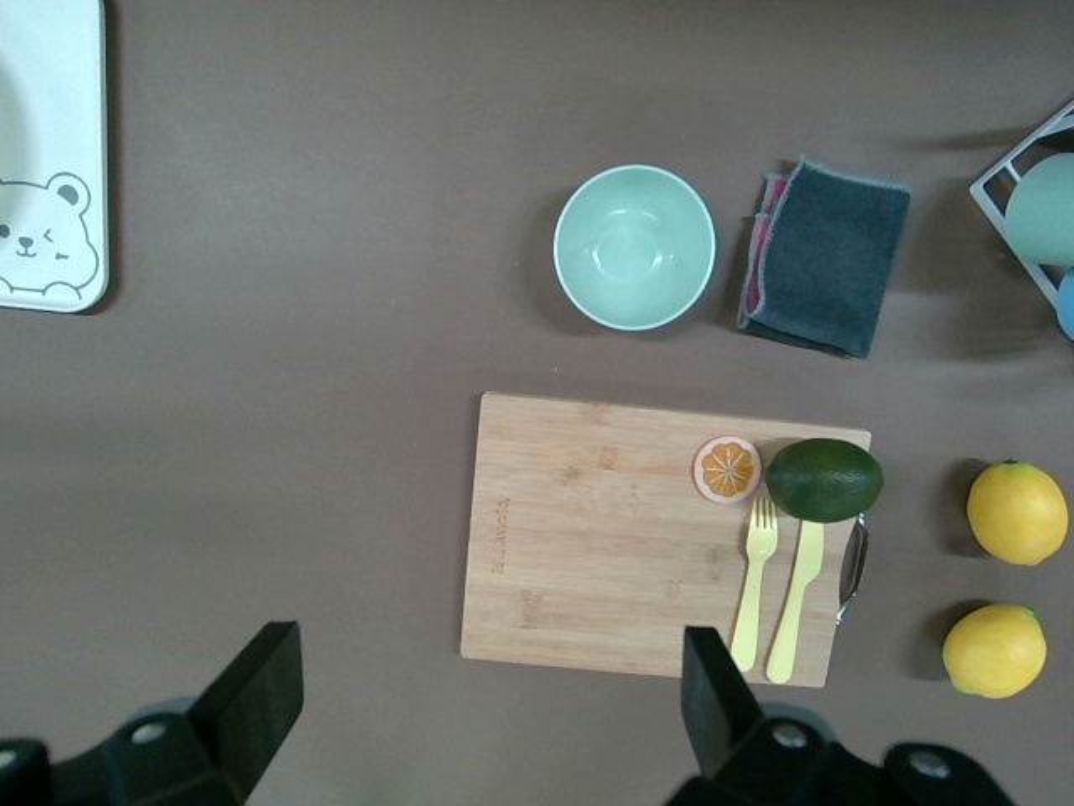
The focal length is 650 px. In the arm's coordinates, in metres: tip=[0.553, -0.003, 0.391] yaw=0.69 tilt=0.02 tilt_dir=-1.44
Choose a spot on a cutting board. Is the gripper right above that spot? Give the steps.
Cutting board: at (646, 534)
Spot straight below the gripper: (528, 417)
Error right in the image ≈ 0.100 m
Error up in the image ≈ -0.103 m
Image right, in the arm's axes = (cos(yaw), sin(yaw)) = (cos(0.69), sin(0.69)) = (0.771, 0.637)
Image up, in the arm's axes = (-sin(yaw), cos(yaw)) = (-0.637, 0.771)
Move = error right × image right + error up × image up = 0.100 × (0.771, 0.637) + (-0.103) × (-0.637, 0.771) = (0.143, -0.016) m
Target = tip + move = (0.553, -0.003) + (0.143, -0.016) = (0.696, -0.019) m
Length of the move = √(0.143² + (-0.016)²) = 0.144 m
Lined up (within 0.02 m)? 0.144 ≥ 0.02, so no
